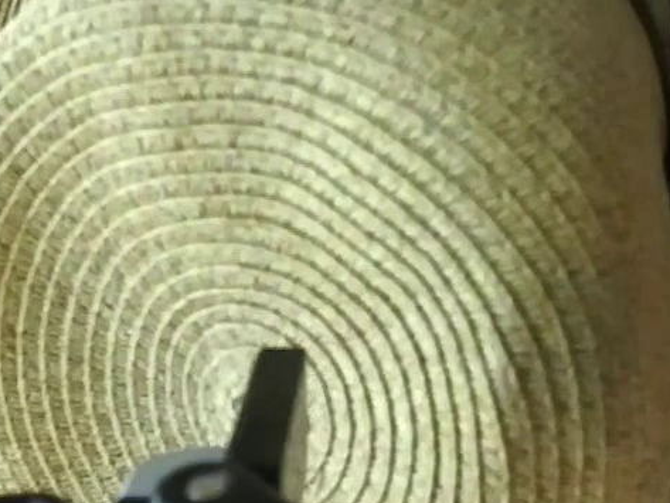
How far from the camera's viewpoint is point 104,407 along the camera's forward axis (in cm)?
21.0

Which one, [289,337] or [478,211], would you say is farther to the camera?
[289,337]

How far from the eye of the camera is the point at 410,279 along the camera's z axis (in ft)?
0.554

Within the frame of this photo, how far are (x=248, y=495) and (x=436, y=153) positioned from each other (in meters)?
0.066

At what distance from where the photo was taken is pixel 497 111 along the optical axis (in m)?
0.158

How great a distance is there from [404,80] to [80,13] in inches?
2.22

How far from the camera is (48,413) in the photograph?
0.212m

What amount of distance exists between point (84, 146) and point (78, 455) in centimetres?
6.6

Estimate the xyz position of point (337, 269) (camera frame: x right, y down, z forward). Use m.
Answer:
(0.001, 0.003, 0.176)

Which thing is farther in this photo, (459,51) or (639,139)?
(639,139)

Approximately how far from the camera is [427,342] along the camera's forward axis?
0.559 feet

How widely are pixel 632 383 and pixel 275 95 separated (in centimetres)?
7.7

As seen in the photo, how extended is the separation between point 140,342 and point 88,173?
35mm

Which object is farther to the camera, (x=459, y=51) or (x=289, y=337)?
(x=289, y=337)

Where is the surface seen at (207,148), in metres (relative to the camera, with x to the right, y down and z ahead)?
(-0.021, -0.017, 0.176)

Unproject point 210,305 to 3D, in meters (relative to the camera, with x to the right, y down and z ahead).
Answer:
(-0.023, 0.010, 0.194)

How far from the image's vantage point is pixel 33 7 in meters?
0.181

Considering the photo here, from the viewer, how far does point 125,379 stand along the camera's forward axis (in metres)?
0.207

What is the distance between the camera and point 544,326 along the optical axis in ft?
0.532

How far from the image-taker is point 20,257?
20.2 centimetres

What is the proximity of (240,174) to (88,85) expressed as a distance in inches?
1.18
